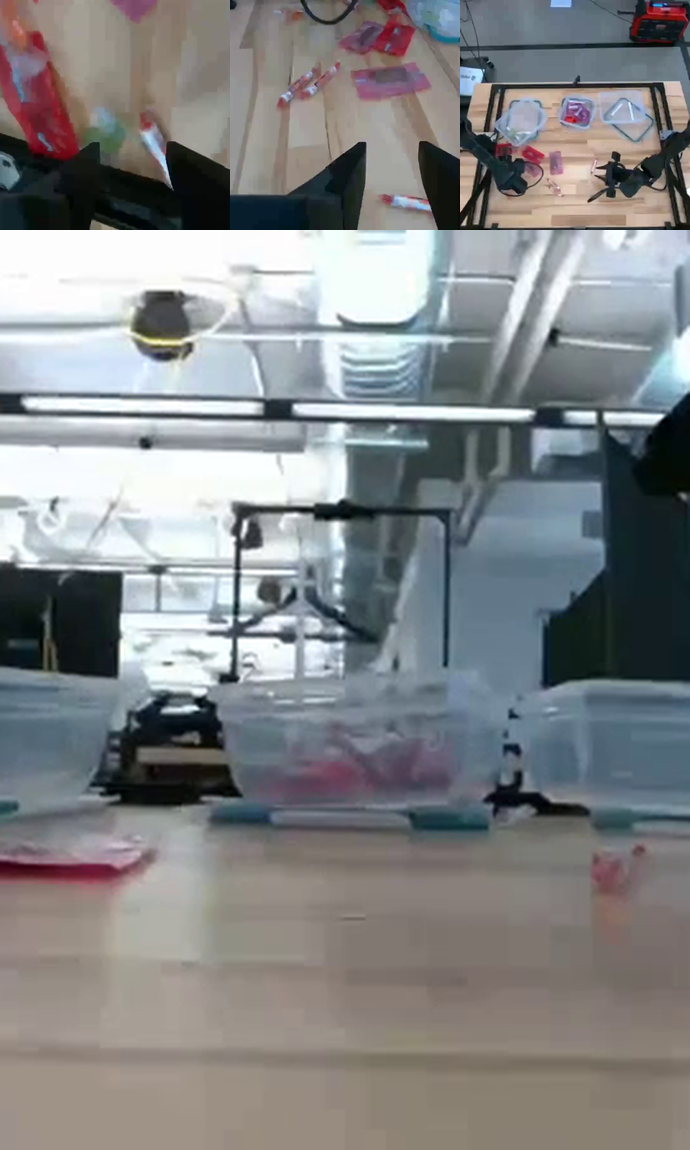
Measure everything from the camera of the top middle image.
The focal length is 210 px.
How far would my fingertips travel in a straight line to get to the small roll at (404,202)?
11.4 centimetres
